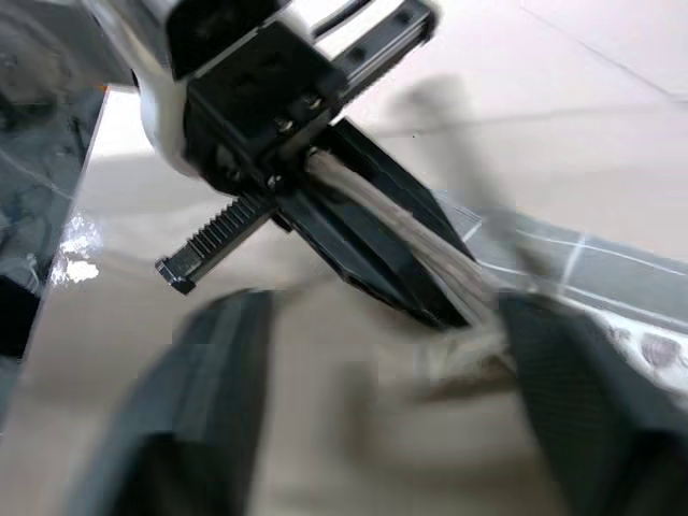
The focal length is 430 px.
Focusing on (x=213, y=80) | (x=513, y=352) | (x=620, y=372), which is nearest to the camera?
(x=620, y=372)

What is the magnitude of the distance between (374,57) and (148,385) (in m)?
0.125

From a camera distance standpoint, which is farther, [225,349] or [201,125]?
[201,125]

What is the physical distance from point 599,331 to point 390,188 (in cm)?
8.1

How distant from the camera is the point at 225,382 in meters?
0.065

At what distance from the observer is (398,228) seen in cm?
13.4

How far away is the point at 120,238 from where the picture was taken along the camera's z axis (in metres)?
0.229

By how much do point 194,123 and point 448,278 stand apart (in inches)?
3.72

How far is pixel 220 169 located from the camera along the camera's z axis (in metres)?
0.149

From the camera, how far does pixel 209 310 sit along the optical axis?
0.085m

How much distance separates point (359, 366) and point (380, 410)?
0.059ft

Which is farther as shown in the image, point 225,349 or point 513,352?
point 513,352

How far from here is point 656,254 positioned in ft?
0.554

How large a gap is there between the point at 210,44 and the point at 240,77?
1.2 centimetres

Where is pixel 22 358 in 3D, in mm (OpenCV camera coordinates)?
(-141, 45, 187)

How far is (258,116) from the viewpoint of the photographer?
12.6cm

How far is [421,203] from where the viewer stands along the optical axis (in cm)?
13.8

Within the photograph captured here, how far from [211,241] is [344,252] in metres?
0.047

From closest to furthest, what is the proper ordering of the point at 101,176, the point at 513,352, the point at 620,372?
the point at 620,372, the point at 513,352, the point at 101,176

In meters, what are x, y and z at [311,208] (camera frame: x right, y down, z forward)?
(-0.009, -0.016, 0.141)

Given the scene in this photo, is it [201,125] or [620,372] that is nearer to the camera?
[620,372]

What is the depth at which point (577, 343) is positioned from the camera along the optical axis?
0.071 m

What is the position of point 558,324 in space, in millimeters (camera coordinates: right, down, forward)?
(40, 12, 77)
